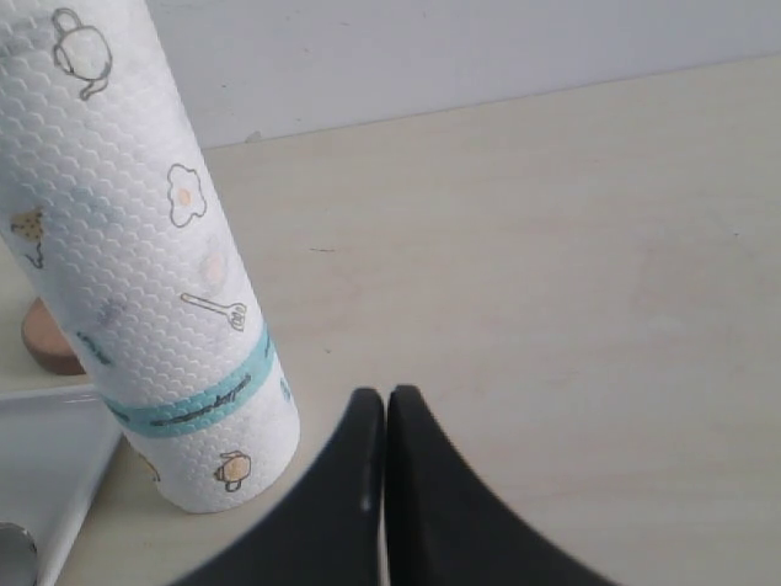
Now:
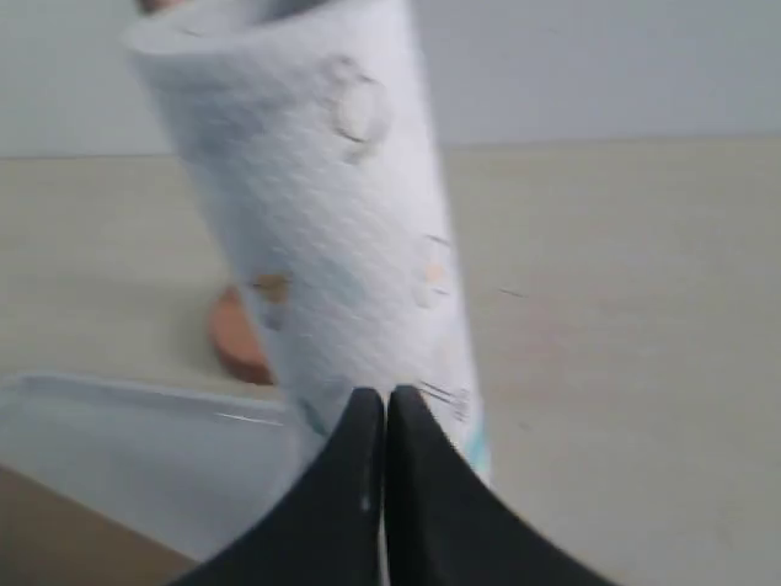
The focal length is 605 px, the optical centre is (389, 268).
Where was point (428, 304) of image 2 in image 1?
[183, 223]
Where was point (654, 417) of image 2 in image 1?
[437, 325]
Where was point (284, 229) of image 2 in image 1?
[26, 164]
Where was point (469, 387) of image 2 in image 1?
[248, 303]
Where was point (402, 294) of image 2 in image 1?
[157, 217]
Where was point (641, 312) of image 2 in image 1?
[426, 248]
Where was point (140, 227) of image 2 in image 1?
out of view
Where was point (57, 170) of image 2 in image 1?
out of view
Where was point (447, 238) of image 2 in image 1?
[195, 166]
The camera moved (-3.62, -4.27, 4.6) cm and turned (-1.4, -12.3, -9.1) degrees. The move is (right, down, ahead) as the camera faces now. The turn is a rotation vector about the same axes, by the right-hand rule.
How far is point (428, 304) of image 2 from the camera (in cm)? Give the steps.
Match in image 1: (183, 223)
Lens distortion: small
With the camera's turn undone = (183, 223) rotated by (1.4, 12.3, 9.1) degrees = (329, 190)
Parallax in y = 190 - 304 = -114 px
Pixels from centre = 190 - 268 = -78 px
Depth = (focal length * move down - pixels from centre * move ahead) / parallax = (605 * (-4.27) - (-78) * 4.6) / (-114) = (-2583.35 - (-358.8)) / (-114) = -2224.55 / (-114) = 19.5 cm
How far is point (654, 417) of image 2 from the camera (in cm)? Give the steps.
Match in image 1: (437, 325)
Lens distortion: small
With the camera's turn undone = (437, 325) rotated by (1.4, 12.3, 9.1) degrees = (562, 330)
Parallax in x = 562 - 654 = -92 px
Pixels from centre = 562 - 389 = 173 px
Depth = (focal length * move right - pixels from centre * move ahead) / parallax = (605 * (-3.62) - 173 * 4.6) / (-92) = (-2190.1 - 795.8) / (-92) = -2985.9 / (-92) = 32.5 cm
